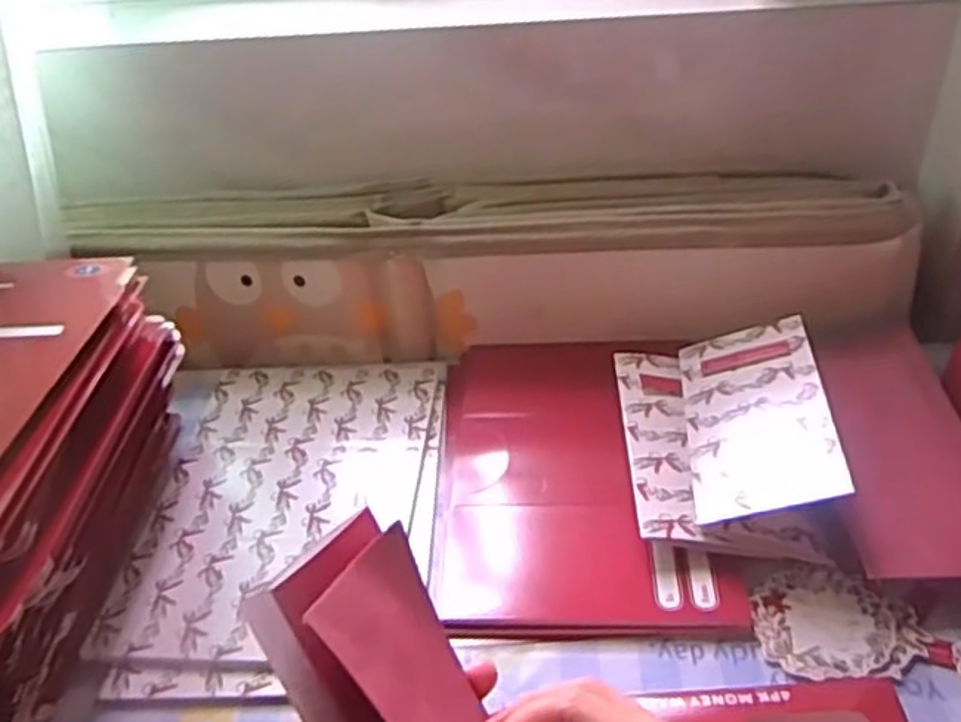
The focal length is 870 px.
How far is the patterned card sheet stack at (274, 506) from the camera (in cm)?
58.0
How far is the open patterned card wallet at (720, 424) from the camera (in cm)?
56.2
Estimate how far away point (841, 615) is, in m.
0.475
